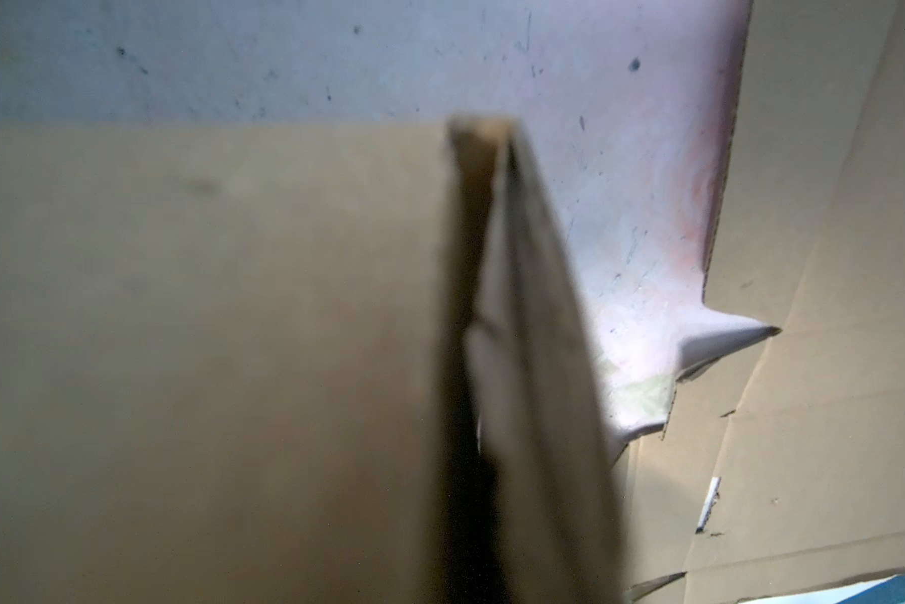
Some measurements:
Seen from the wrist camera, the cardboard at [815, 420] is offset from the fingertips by 18.9 centimeters right.
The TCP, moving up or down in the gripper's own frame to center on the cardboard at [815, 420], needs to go 4.5 centimeters down.
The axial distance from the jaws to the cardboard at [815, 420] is 8.0 centimeters.
